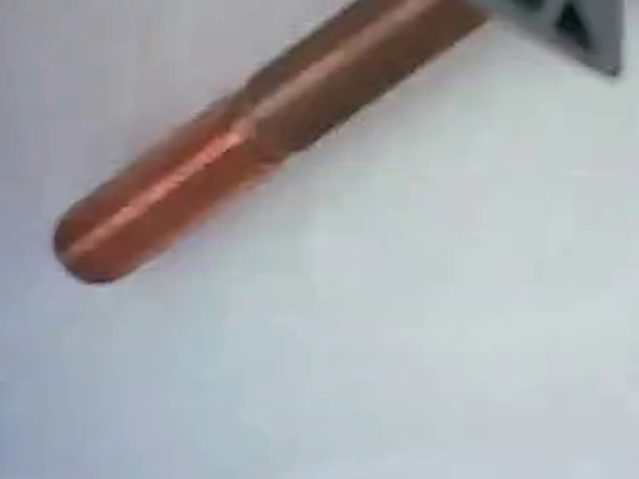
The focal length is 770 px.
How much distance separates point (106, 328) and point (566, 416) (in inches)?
4.14

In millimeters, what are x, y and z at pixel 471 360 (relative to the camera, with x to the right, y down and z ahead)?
(34, 28, 174)

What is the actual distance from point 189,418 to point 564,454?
8.2cm

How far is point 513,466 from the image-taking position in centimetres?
16.5

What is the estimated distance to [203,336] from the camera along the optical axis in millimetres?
180

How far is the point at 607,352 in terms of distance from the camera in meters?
0.174

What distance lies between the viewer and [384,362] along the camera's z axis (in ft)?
0.575

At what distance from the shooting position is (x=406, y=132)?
0.199 metres

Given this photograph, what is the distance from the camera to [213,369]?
0.177 m

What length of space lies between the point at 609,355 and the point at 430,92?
0.081 meters

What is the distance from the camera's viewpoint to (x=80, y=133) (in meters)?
0.203

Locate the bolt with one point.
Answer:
(264, 128)

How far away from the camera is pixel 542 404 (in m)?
0.170

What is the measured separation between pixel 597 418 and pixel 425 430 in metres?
0.038

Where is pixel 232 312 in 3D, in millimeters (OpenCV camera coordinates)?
(-20, 17, 182)
